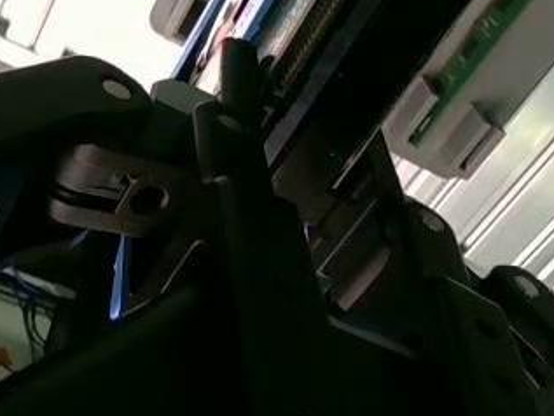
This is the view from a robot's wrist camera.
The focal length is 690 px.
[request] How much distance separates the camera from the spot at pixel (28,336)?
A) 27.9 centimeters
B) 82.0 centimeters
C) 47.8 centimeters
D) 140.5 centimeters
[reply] D
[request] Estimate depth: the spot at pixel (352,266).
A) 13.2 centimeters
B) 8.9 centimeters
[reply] A
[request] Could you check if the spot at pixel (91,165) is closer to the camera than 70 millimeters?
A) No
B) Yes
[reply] A
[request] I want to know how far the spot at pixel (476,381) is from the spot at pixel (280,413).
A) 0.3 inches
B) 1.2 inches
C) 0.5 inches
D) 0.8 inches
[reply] B
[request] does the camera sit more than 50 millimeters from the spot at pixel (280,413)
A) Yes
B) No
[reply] A
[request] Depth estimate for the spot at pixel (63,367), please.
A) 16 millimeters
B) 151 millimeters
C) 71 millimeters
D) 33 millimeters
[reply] C
